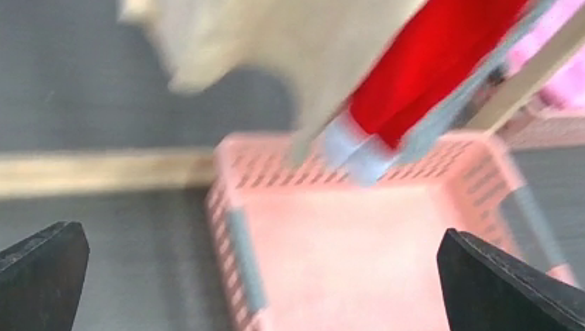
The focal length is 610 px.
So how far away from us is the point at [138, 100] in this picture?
~57.8 cm
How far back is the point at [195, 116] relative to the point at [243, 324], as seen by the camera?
~13.5 cm
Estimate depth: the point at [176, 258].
~50.2 cm
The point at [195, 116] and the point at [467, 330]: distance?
~49.1 cm
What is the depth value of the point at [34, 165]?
~45.2 cm
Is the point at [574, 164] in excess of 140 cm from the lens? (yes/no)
no
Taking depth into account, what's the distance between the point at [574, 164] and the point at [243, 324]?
~52.1 cm
